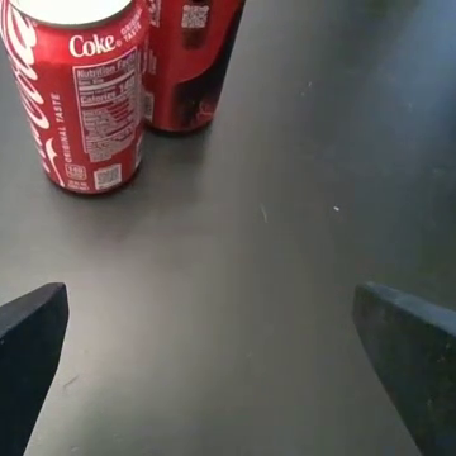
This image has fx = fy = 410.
Prompt: What movement along the gripper's own three axes takes its tips to the red can located at (75, 39) in centimeters? Round it. Answer in JSON. Positive means right and up and forward.
Response: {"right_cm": -5, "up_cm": 7, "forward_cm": 8}

